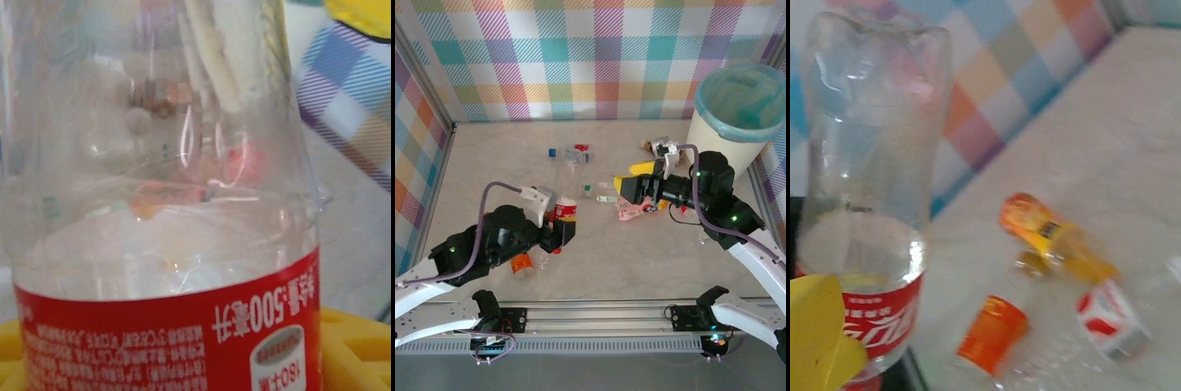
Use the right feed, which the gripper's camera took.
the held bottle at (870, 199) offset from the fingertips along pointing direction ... 8.5 centimetres.
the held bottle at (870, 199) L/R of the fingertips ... Left.
